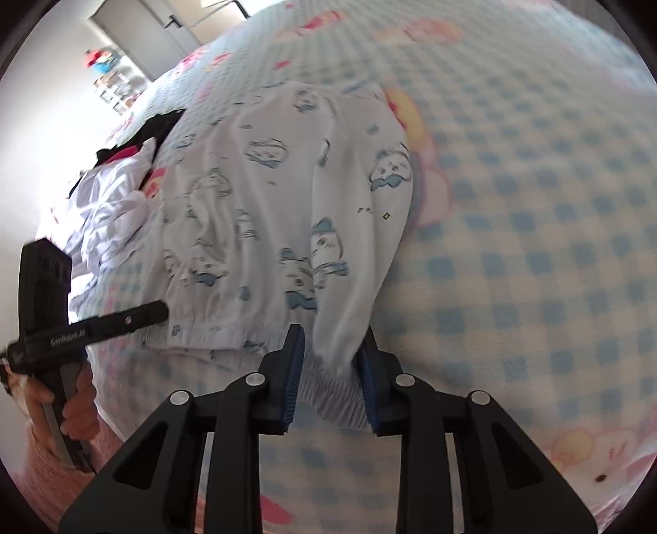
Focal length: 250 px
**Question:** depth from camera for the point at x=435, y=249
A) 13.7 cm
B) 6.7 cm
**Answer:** A

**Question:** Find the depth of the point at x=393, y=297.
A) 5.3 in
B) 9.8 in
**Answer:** A

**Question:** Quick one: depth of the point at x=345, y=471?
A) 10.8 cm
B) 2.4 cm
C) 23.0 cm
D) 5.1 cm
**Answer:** A

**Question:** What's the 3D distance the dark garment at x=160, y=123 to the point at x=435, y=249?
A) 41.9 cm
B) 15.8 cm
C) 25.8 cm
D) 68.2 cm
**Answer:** D

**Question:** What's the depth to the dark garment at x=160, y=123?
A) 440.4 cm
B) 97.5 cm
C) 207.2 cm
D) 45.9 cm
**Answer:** D

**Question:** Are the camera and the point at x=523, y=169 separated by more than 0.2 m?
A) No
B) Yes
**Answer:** A

